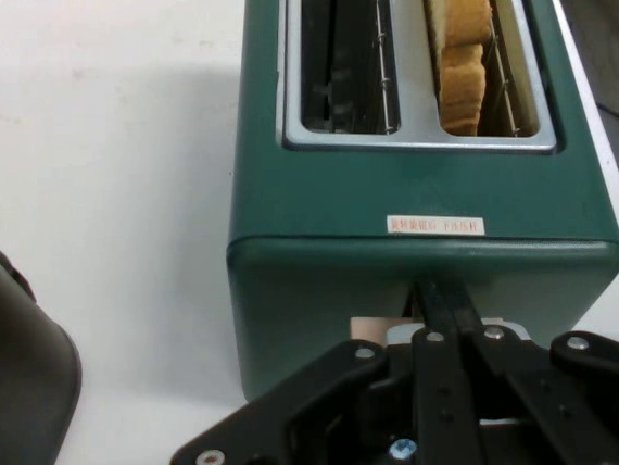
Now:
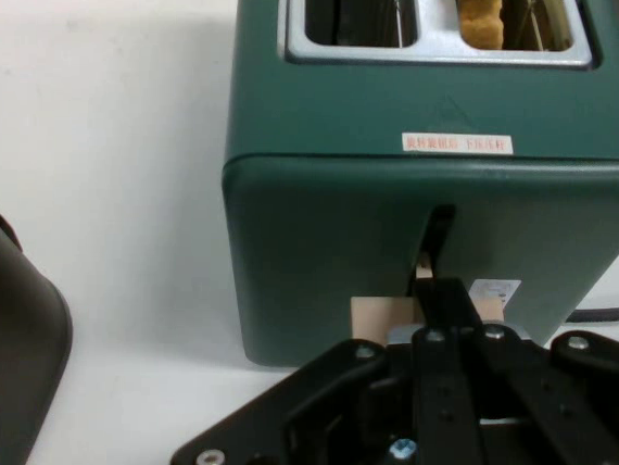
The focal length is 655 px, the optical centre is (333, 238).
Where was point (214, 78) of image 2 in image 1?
[213, 127]
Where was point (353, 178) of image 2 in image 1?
[343, 257]
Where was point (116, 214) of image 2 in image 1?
[122, 260]
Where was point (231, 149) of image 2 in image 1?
[235, 231]
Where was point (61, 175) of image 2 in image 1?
[69, 222]
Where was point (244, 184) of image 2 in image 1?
[247, 262]
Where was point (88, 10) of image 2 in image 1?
[93, 60]
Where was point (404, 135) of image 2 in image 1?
[389, 217]
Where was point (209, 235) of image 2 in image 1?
[209, 279]
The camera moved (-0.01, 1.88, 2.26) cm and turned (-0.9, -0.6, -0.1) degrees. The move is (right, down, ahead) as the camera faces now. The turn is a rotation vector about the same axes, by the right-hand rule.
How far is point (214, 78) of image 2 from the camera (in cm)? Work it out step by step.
Match in image 1: (213, 127)
Lens distortion: small
Corrected for the turn = (213, 127) rotated by (0.9, 0.6, 0.1) degrees = (220, 116)
Disparity in y = 116 - 78 = 38 px
Pixels from centre = 116 - 238 = -122 px
Depth = (focal length * move down - pixels from centre * move ahead) / disparity = (655 * 1.88 - (-122) * 2.26) / 38 = (1231.4 - (-275.72)) / 38 = 1507.12 / 38 = 39.7 cm
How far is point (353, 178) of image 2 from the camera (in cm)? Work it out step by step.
Match in image 1: (343, 257)
Lens distortion: small
Corrected for the turn = (343, 257) rotated by (0.9, 0.6, 0.1) degrees = (350, 247)
Disparity in y = 247 - 178 = 69 px
Pixels from centre = 247 - 238 = 9 px
Depth = (focal length * move down - pixels from centre * move ahead) / disparity = (655 * 1.88 - 9 * 2.26) / 69 = (1231.4 - 20.34) / 69 = 1211.06 / 69 = 17.6 cm
